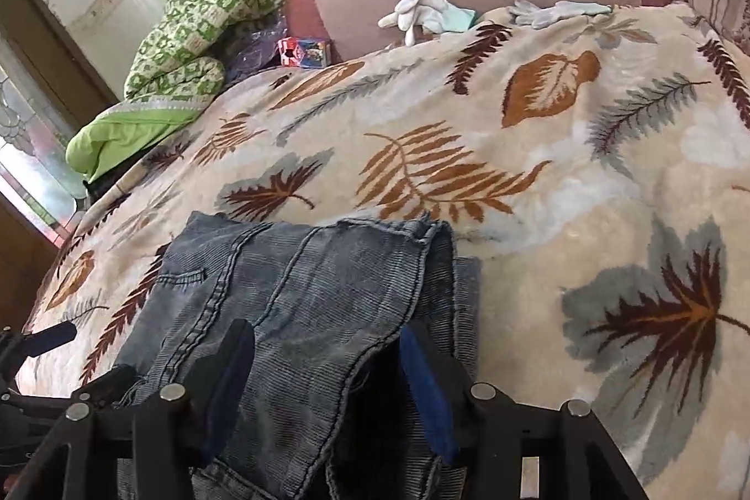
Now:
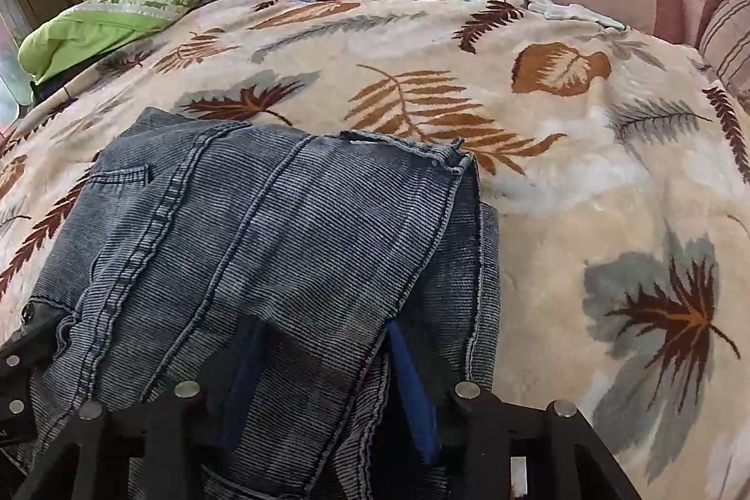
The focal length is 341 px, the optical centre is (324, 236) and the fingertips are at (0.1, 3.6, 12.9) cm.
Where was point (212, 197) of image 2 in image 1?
[246, 289]
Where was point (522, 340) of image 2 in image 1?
[504, 368]
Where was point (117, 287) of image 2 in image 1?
[175, 356]
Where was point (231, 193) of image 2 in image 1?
[259, 284]
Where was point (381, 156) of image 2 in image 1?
[367, 239]
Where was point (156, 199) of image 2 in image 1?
[207, 294]
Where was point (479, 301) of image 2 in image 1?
[455, 341]
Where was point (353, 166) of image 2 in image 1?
[346, 251]
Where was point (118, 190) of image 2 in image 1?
[183, 289]
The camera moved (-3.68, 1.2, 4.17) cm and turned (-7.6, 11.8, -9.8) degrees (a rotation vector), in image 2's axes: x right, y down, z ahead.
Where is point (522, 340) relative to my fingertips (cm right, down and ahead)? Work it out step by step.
Same point in image 1: (504, 368)
Lens distortion: significant, but it mostly cancels in the depth
With the camera's turn undone = (504, 368) rotated by (7.6, -11.8, 9.8) degrees = (399, 330)
Disparity in x = 399 - 522 = -123 px
Pixels from centre = 399 - 324 = 75 px
Depth = (focal length * move right - pixels from centre * move ahead) / disparity = (341 * (-3.68) - 75 * 4.17) / (-123) = (-1254.88 - 312.75) / (-123) = -1567.63 / (-123) = 12.7 cm
Right of the camera: about 8.8 cm
Down from the camera: about 4.6 cm
From the fingertips = (right, down, depth) - fingertips = (8.8, 4.6, 12.7) - (0.1, 3.6, 12.9) = (8.7, 1.0, -0.2) cm
Would the fingertips close on that exact spot? no
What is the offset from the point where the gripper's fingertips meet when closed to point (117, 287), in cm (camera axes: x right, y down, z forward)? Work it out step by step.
Same point in image 1: (175, 356)
Lens distortion: too large to triangulate
Depth: about 11.9 cm
Right of the camera: about -8.4 cm
Down from the camera: about 2.1 cm
From the fingertips = (right, down, depth) - fingertips = (-8.4, 2.1, 11.9) - (0.1, 3.6, 12.9) = (-8.5, -1.5, -1.0) cm
Would the fingertips close on that exact spot? no
